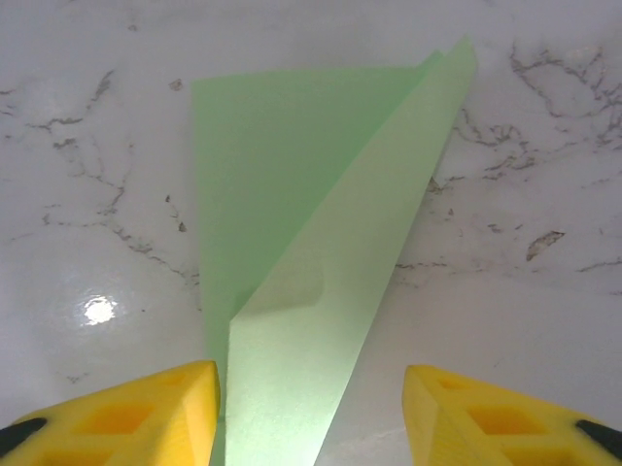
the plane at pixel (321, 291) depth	11.9 cm.
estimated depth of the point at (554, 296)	12.4 cm.
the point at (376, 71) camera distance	12.0 cm.
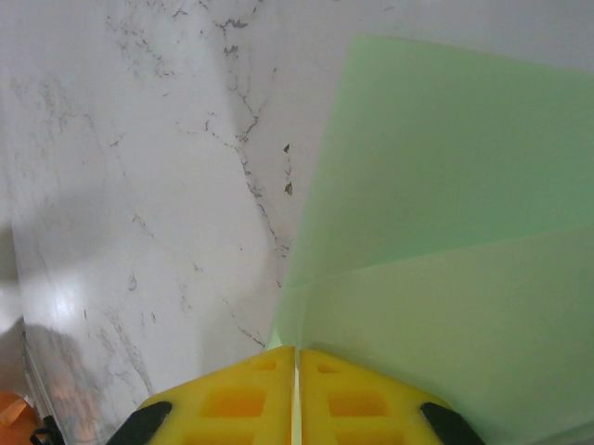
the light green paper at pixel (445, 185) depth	6.3 cm.
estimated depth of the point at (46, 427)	47.5 cm.
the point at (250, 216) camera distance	10.7 cm.
